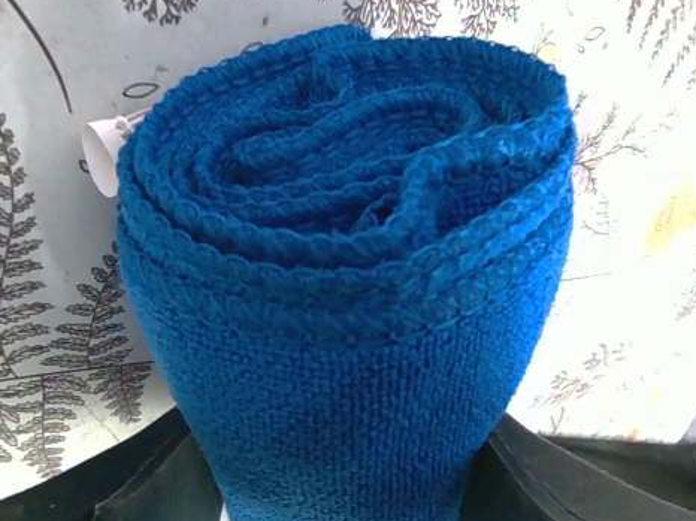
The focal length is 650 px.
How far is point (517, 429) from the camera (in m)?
0.11
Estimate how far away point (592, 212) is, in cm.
23.3
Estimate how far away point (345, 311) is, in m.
0.08
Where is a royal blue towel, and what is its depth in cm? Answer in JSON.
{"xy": [344, 169], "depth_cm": 8.7}
